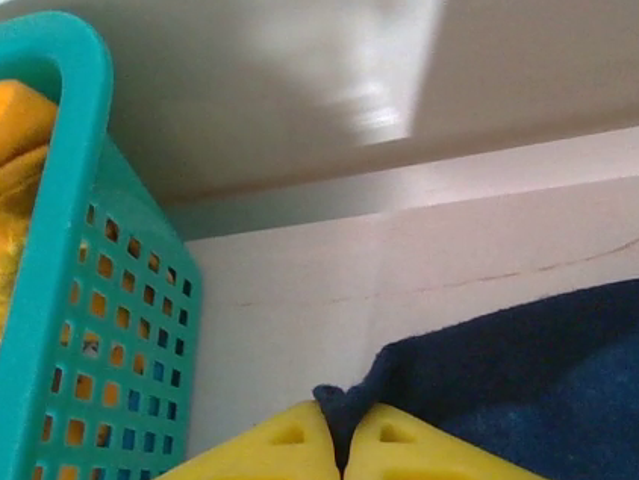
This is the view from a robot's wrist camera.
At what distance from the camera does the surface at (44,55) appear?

The surface at (44,55) sits about 0.153 m away.

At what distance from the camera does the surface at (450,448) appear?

The surface at (450,448) sits about 0.077 m away.

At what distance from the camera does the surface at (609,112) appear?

The surface at (609,112) sits about 0.197 m away.

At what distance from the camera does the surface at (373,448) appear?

The surface at (373,448) sits about 0.077 m away.

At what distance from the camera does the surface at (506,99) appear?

The surface at (506,99) sits about 0.198 m away.

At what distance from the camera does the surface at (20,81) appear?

The surface at (20,81) sits about 0.165 m away.

